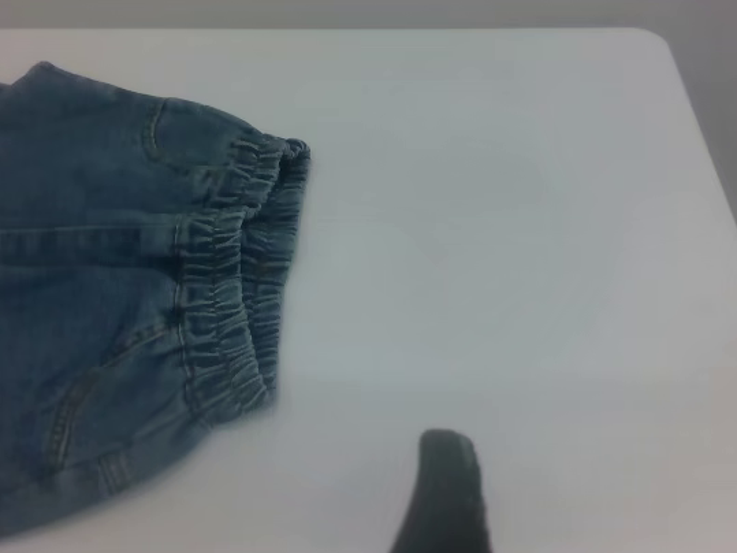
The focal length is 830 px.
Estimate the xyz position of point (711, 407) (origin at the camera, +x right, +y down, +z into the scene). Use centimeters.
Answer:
(19.6, 7.5, 48.5)

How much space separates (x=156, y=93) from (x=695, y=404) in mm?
467

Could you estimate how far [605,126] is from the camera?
25.38 inches

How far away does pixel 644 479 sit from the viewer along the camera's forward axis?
1.501 feet

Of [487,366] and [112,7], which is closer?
[487,366]

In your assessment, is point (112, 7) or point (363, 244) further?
point (112, 7)

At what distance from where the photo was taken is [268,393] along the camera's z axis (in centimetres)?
48.5

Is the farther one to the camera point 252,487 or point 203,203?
point 203,203

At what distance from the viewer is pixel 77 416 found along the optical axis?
1.555 ft

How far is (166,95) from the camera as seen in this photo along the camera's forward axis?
0.680 metres

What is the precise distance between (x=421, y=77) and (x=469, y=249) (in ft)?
0.645

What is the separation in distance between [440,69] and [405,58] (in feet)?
0.111

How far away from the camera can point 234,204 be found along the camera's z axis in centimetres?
57.7

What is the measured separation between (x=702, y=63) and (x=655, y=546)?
0.543 meters

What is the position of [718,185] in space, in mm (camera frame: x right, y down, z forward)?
(249, -65, 602)

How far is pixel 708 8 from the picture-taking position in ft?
2.539

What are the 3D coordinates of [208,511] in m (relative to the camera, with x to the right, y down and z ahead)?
(-0.085, 0.125, 0.446)

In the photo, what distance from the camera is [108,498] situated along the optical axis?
0.444 meters

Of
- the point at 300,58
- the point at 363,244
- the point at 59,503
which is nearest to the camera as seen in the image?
the point at 59,503

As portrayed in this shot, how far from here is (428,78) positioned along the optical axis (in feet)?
2.264

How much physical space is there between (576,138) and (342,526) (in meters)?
0.350

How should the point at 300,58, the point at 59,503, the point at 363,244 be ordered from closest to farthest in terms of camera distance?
the point at 59,503 → the point at 363,244 → the point at 300,58

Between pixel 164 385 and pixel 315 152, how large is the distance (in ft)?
0.748
